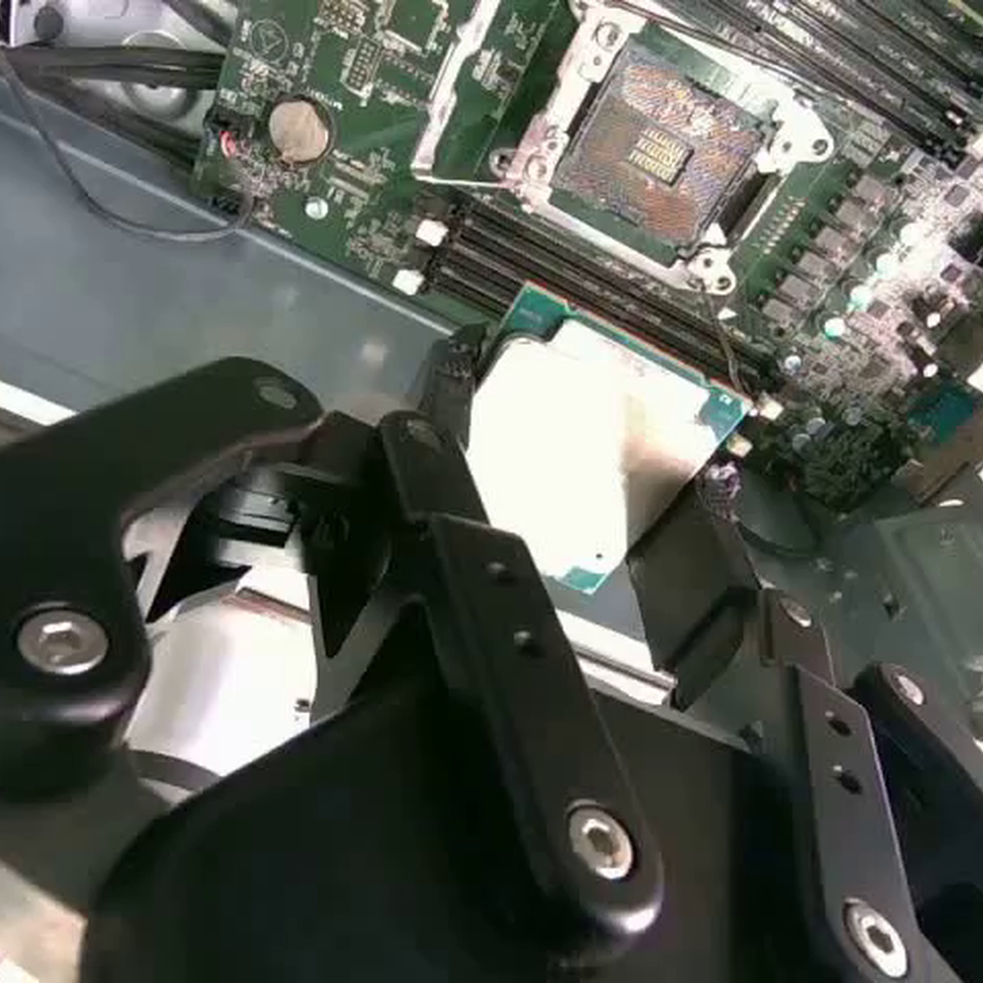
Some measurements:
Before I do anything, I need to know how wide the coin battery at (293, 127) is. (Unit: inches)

Just about 0.8in.

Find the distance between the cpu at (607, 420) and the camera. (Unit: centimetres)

It's 14.3cm away.

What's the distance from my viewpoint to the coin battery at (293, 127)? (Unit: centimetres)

Maybe 27.3cm.

